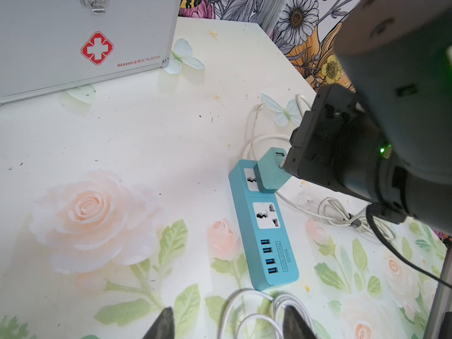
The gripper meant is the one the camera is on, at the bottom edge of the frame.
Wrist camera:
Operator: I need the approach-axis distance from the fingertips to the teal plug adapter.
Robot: Around 208 millimeters forward.
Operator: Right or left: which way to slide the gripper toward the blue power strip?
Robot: I'd say right.
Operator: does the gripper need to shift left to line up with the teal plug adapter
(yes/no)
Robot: No.
